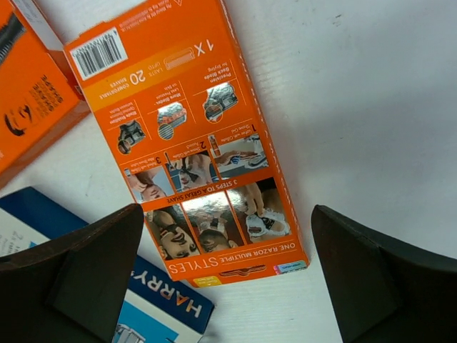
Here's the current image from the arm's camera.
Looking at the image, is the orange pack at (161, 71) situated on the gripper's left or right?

Left.

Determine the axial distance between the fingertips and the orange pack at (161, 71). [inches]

Approx. 2.5 in.

